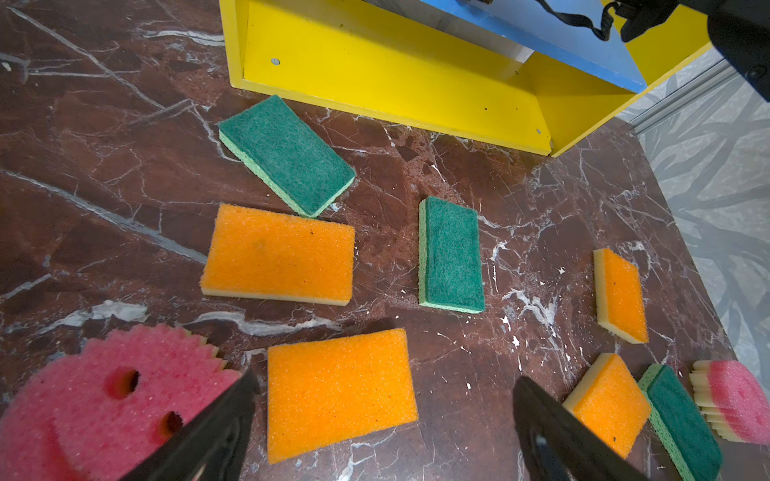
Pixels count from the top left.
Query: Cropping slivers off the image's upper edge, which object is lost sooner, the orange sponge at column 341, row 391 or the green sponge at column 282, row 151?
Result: The green sponge
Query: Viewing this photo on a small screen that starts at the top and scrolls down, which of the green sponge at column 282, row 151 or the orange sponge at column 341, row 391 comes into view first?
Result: The green sponge
